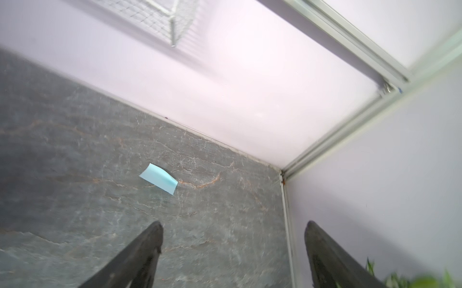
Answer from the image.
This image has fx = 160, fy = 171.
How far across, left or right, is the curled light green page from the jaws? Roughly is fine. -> Left 184mm.
